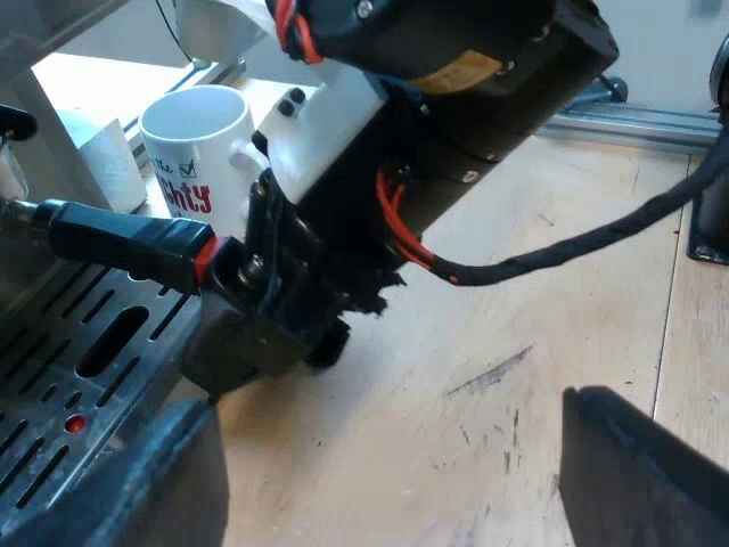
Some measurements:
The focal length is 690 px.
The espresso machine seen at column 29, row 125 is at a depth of 0.333 m.
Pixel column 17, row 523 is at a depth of 0.318 m.
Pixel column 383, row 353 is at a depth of 0.451 m.
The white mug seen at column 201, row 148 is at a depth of 0.484 m.
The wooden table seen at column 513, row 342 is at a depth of 0.450 m.
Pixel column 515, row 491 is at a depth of 0.374 m.
